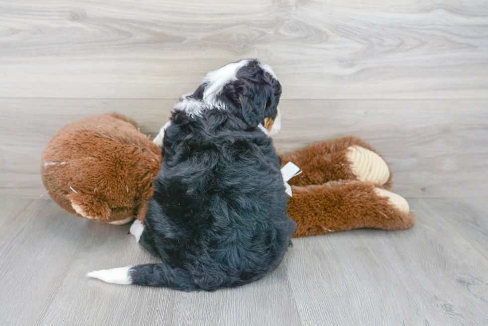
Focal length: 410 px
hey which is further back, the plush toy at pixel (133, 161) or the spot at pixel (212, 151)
The plush toy at pixel (133, 161).

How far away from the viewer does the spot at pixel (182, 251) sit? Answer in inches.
17.4 inches.

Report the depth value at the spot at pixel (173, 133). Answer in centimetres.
46.7 centimetres.

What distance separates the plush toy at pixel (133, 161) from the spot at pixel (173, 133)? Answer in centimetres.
8.1 centimetres.

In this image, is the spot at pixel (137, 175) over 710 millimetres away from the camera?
No.

